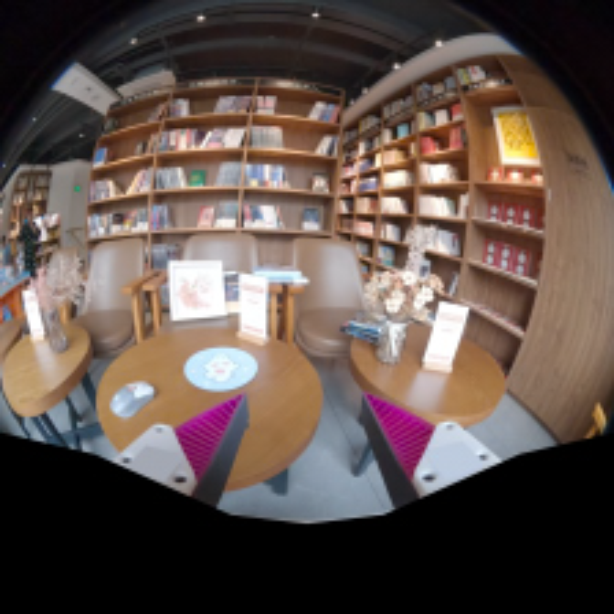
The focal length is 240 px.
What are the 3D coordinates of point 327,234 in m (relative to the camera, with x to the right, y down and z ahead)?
(0.201, -0.705, 2.291)

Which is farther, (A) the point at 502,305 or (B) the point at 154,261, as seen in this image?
(B) the point at 154,261

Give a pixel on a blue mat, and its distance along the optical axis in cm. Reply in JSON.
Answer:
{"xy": [220, 368], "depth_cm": 58.9}

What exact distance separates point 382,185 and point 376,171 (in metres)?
0.386

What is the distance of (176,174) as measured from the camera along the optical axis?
1.669 meters

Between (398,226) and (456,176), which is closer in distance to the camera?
(456,176)

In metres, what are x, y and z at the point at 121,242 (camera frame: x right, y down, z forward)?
(-1.112, -0.381, 1.075)

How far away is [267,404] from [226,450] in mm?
422

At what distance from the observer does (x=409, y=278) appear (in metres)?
0.563

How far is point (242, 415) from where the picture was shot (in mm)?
133

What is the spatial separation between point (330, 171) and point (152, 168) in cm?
175.9

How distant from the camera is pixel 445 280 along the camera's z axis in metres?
2.240

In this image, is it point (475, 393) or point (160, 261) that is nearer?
point (475, 393)

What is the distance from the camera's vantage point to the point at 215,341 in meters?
0.723

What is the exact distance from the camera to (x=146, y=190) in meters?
1.619

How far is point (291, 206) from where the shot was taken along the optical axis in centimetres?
229.1

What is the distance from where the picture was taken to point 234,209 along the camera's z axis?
1.931 m

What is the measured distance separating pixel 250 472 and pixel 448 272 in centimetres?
253.0
